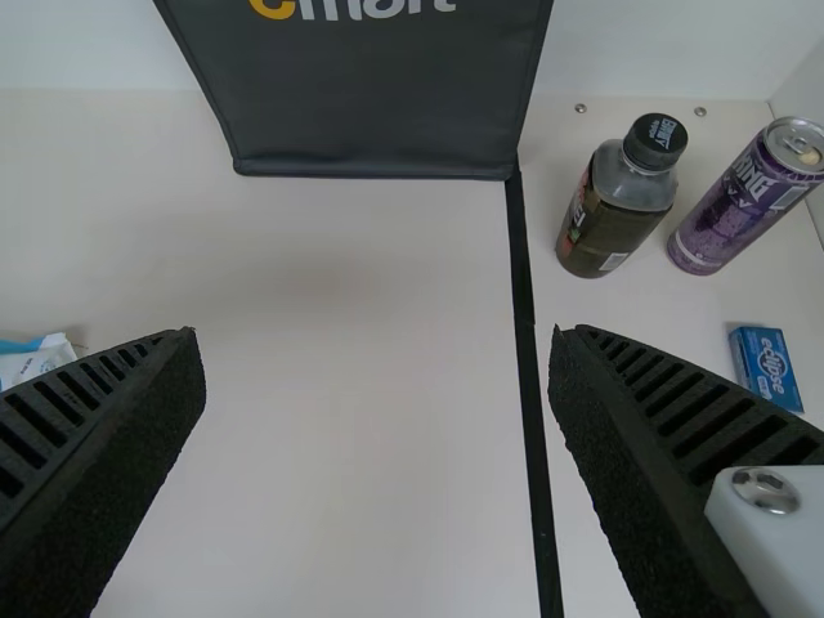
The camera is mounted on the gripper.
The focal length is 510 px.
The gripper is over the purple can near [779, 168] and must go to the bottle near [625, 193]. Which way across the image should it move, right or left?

left

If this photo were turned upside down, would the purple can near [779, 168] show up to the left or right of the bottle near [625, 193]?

left

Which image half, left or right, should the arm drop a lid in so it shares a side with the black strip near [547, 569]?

right

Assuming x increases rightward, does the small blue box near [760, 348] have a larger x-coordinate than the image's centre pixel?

yes

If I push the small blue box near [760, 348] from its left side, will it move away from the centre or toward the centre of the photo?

away from the centre

